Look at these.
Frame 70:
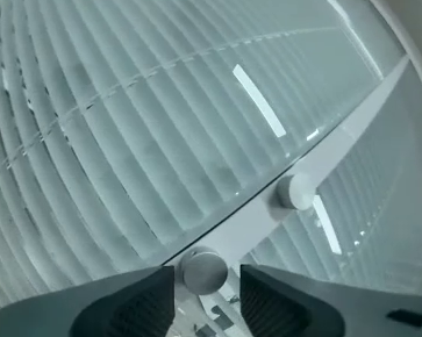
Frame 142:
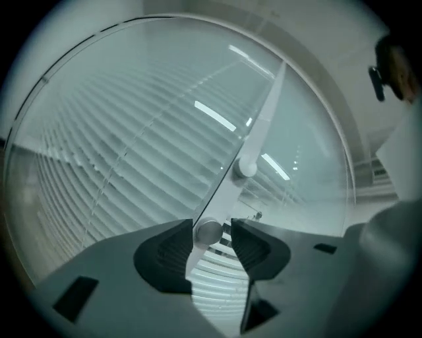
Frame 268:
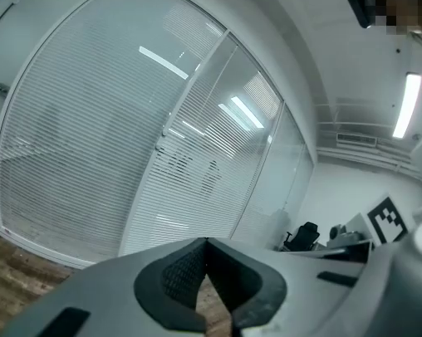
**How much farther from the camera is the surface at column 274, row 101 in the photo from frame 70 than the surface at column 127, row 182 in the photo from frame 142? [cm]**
6.5

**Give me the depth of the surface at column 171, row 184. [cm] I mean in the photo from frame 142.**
14.2

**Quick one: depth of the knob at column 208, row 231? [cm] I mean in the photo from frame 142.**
9.6

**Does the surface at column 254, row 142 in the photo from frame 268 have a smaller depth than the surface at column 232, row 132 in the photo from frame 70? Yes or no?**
no

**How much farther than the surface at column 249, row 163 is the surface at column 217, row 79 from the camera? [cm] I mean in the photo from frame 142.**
8.9

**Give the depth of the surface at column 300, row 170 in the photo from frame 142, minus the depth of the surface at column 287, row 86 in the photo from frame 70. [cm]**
3.6

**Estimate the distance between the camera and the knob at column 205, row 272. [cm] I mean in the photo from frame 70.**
9.7

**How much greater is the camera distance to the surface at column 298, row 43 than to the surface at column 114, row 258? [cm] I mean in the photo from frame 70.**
12.1

